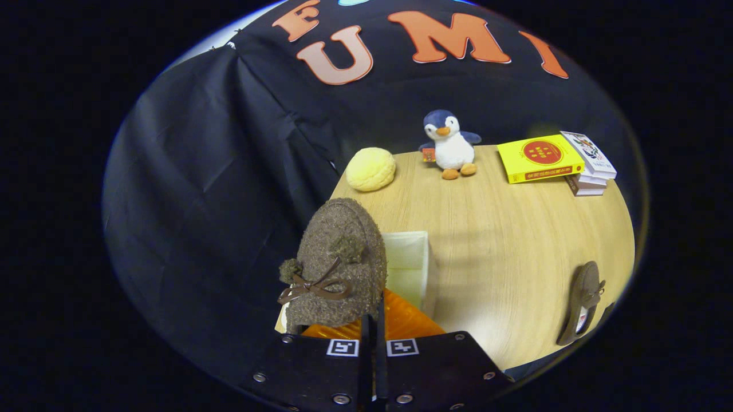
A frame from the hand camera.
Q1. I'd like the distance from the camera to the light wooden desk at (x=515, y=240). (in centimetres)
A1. 33.3 centimetres.

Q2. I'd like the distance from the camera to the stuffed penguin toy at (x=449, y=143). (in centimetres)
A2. 47.4 centimetres.

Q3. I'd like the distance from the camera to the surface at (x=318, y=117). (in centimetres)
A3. 82.5 centimetres.

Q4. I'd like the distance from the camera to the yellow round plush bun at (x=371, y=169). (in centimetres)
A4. 55.4 centimetres.

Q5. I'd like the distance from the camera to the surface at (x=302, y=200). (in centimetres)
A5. 101.2 centimetres.

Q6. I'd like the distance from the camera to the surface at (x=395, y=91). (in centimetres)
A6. 57.7 centimetres.

